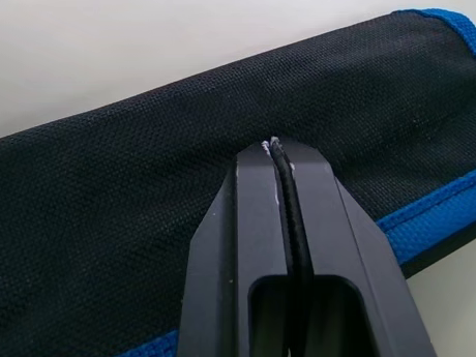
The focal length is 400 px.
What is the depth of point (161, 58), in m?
0.15
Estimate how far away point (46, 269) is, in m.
0.09
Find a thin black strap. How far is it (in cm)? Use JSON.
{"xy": [290, 220], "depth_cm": 6.4}
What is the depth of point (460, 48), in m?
0.12
